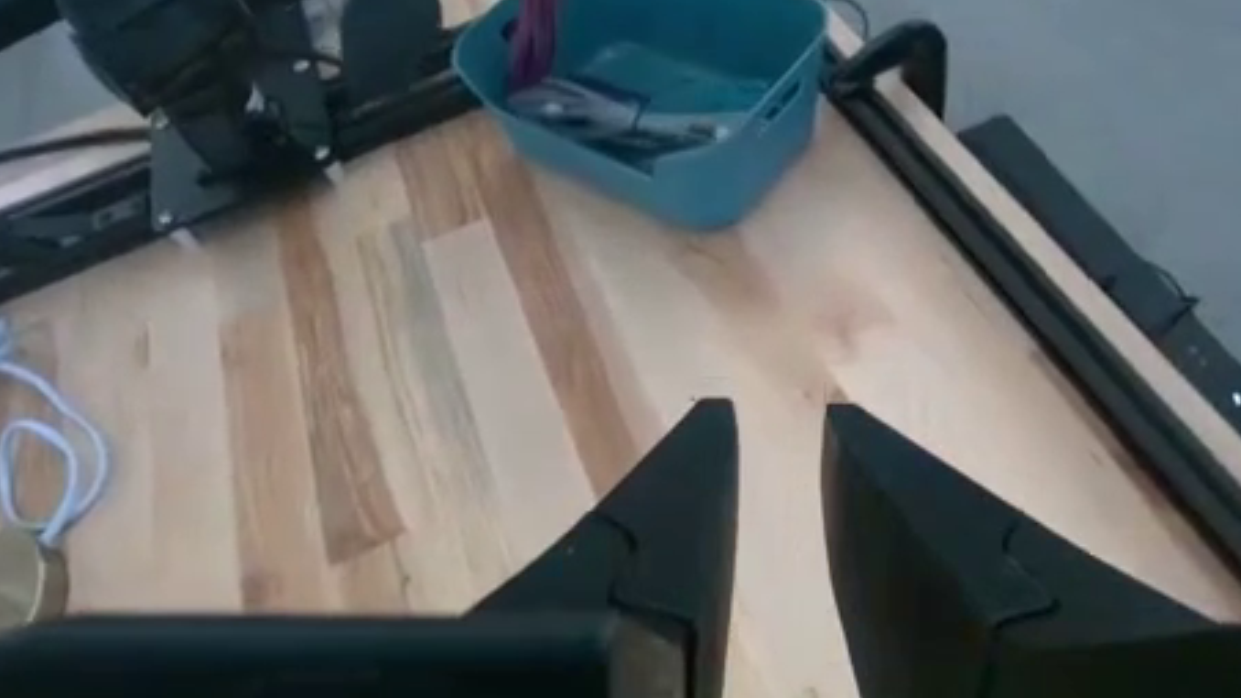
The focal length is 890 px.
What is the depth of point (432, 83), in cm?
62.5
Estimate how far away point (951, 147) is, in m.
0.53
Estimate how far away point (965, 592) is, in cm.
6.4
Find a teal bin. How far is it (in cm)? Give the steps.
Pixel: (690, 31)
Opposite edges: (488, 13), (811, 137)
Apparent size = √((811 − 488)² + (137 − 13)²) = 346 px
True size ≈ 21.7 cm
Distance from the camera = focal length × true size / apparent size = 890 × 21.7 / 346 = 55.8 cm
